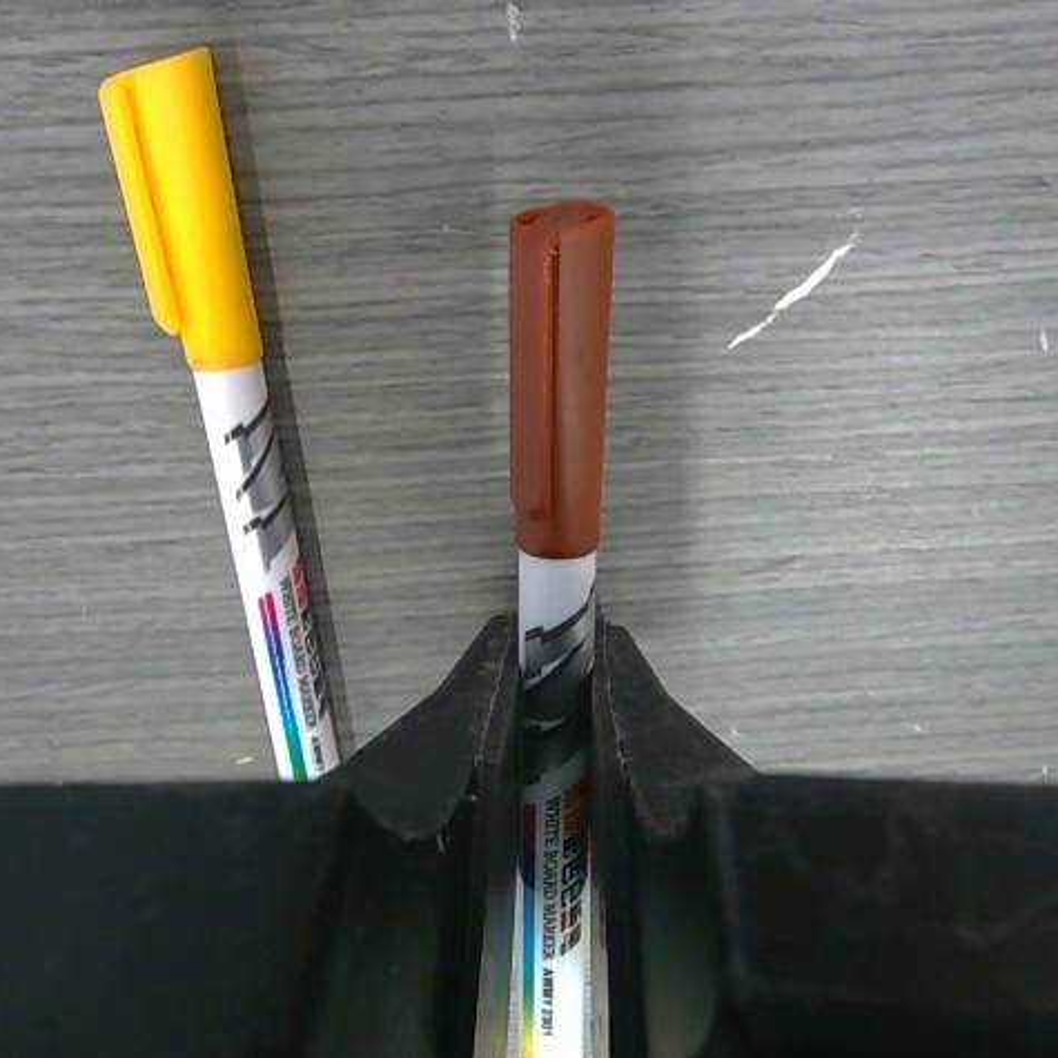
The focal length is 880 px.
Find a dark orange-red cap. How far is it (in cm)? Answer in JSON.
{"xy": [564, 243], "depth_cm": 9.7}
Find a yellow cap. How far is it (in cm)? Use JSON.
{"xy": [157, 105], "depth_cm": 11.2}
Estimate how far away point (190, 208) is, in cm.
11.7
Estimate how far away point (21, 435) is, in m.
0.139
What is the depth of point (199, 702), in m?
0.159
